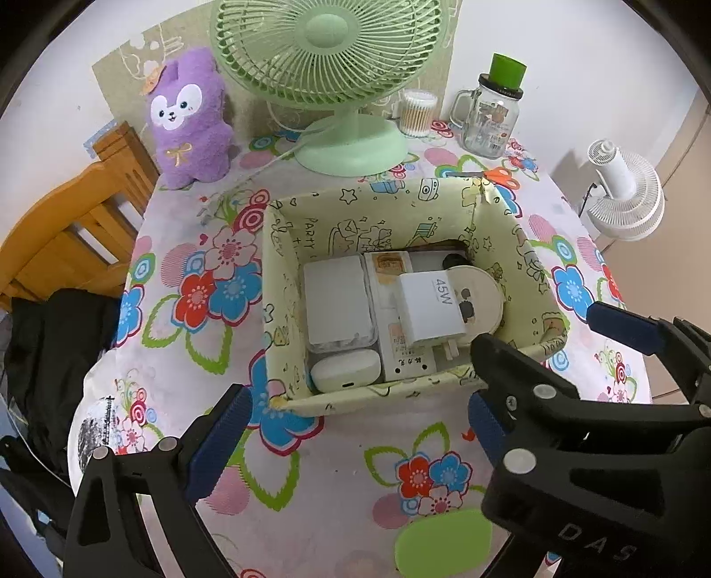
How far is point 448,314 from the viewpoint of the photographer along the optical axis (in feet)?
0.658

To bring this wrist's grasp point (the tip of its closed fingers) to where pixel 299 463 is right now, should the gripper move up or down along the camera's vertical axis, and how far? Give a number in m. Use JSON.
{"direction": "down", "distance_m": 0.097}

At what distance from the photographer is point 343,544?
173 millimetres

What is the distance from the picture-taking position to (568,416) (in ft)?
0.157

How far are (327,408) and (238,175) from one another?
0.370 m

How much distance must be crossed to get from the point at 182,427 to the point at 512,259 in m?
0.337

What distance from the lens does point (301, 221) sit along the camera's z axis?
0.209 meters

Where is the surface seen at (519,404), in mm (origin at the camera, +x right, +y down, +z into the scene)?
(47, 28, 66)

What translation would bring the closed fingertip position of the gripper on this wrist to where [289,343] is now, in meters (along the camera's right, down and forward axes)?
(-0.042, -0.014, 0.036)

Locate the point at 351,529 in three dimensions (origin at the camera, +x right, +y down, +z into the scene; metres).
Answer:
(-0.005, 0.189, 0.180)

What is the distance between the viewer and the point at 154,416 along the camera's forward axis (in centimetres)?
21.2

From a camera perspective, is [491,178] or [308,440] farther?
[491,178]

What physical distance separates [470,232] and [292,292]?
7.04 inches

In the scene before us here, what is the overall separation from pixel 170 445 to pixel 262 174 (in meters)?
0.379

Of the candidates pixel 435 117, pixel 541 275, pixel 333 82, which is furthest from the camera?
pixel 435 117

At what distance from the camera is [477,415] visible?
9.3cm

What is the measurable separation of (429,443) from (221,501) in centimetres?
20.1

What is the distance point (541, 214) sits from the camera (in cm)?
32.4

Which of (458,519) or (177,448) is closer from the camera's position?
(177,448)

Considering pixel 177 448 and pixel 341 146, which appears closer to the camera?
pixel 177 448

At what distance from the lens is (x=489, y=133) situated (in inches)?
12.80

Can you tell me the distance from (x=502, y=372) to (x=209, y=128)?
42.6cm

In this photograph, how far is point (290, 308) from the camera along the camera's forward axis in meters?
0.186

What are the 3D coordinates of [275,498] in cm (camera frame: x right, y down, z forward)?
(-7.3, 16.5, 19.0)

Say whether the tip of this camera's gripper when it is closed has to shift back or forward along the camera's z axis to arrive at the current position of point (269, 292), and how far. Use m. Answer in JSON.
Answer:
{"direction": "forward", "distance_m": 0.031}

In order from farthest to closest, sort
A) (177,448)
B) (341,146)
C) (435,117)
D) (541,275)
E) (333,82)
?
(435,117) > (341,146) > (333,82) > (541,275) > (177,448)

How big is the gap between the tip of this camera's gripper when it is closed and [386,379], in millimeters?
79
